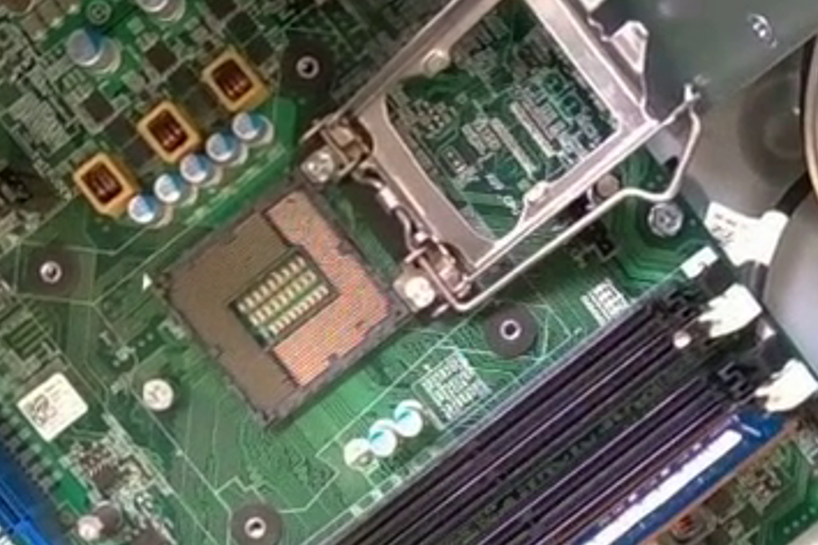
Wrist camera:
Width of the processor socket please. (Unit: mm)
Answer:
41 millimeters
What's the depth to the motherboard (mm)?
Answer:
Roughly 209 millimeters from the viewpoint.
